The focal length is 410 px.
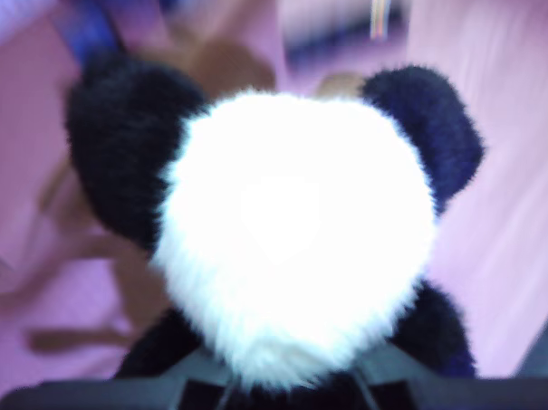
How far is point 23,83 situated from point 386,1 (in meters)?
0.209

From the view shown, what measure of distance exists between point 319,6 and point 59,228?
191mm

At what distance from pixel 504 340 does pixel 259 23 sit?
0.230m

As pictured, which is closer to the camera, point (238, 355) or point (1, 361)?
point (238, 355)

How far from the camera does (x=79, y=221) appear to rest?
0.746ft

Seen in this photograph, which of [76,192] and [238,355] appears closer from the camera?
[238,355]

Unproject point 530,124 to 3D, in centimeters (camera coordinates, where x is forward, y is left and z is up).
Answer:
(23.9, -15.1, 4.7)

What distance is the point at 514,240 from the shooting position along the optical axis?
23.5 cm

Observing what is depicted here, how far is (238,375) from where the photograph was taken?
8.2 cm

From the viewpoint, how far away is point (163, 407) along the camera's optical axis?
2.11 inches

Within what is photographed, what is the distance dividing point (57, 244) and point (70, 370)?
6.9 centimetres

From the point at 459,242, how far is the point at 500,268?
28 mm

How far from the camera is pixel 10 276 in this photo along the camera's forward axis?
0.224m

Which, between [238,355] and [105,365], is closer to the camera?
[238,355]

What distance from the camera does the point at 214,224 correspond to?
7.9 centimetres

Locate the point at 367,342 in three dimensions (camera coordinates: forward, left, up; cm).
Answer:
(8.1, -1.9, -2.7)

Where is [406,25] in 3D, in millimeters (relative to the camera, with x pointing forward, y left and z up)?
(239, -77, 104)

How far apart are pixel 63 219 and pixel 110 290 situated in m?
0.046

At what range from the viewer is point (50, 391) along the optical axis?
5.7 cm

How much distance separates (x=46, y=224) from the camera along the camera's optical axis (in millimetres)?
227

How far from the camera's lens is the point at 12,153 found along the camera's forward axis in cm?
22.8
